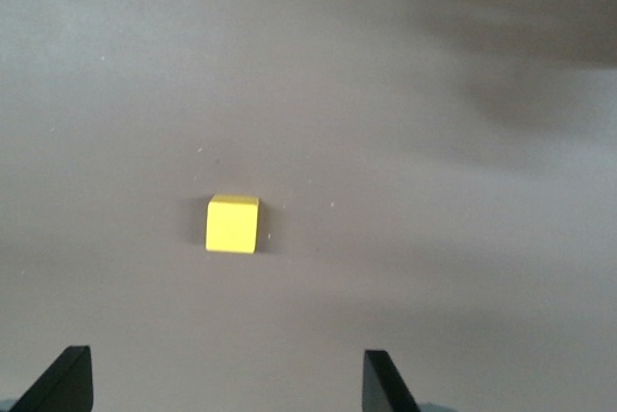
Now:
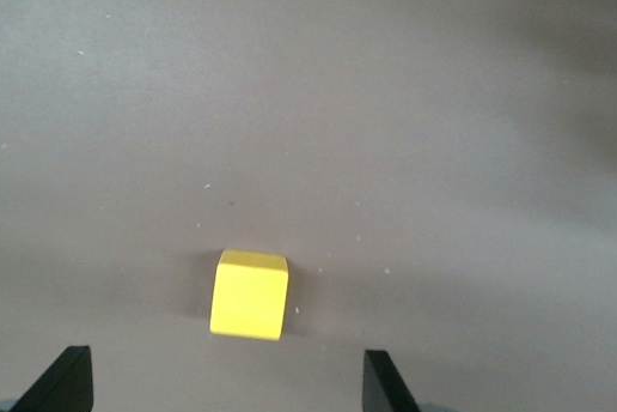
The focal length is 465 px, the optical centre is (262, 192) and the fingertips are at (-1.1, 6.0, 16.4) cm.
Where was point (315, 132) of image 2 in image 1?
[275, 106]
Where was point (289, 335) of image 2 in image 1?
[264, 253]
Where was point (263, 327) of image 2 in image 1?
[242, 246]
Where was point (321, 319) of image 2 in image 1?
[286, 241]
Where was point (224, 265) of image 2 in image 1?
[213, 203]
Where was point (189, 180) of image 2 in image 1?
[186, 147]
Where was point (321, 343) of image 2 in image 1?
[287, 259]
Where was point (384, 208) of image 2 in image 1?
[328, 160]
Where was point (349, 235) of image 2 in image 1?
[304, 180]
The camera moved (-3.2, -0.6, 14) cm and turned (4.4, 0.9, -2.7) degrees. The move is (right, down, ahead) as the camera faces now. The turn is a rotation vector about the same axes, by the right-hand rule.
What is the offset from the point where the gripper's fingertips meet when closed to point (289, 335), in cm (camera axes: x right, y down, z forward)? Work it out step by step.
In image 1: (264, 253)
Lens distortion: small
With the camera's turn undone = (264, 253) rotated by (-4.4, -0.9, 2.7) degrees = (253, 290)
Disparity in y = 290 - 335 = -45 px
Pixels from centre = 290 - 192 = 98 px
Depth = (focal length * move down - pixels from centre * move ahead) / disparity = (465 * (-0.6) - 98 * 14) / (-45) = (-279 - 1372) / (-45) = -1651 / (-45) = 36.7 cm
Right of the camera = (x - centre x) * depth / focal length = (289 - 262) * 36.7 / 465 = 2.1 cm
Down from the camera = (y - centre y) * depth / focal length = (335 - 192) * 36.7 / 465 = 11.3 cm
Offset = (right, down, depth) - fingertips = (2.1, 11.3, 36.7) - (-1.1, 6.0, 16.4) = (3.2, 5.3, 20.3) cm
Between the fingers? no
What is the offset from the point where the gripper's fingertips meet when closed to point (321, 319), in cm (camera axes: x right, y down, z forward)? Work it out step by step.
In image 1: (286, 241)
Lens distortion: small
With the camera's turn undone = (286, 241) rotated by (-4.4, -0.9, 2.7) degrees = (276, 278)
Disparity in x = 276 - 321 = -45 px
Pixels from centre = 276 - 262 = 14 px
Depth = (focal length * move right - pixels from centre * move ahead) / disparity = (465 * (-3.2) - 14 * 14) / (-45) = (-1488 - 196) / (-45) = -1684 / (-45) = 37.4 cm
Right of the camera = (x - centre x) * depth / focal length = (321 - 262) * 37.4 / 465 = 4.7 cm
Down from the camera = (y - centre y) * depth / focal length = (319 - 192) * 37.4 / 465 = 10.2 cm
Offset = (right, down, depth) - fingertips = (4.7, 10.2, 37.4) - (-1.1, 6.0, 16.4) = (5.8, 4.2, 21.0) cm
Between the fingers? no
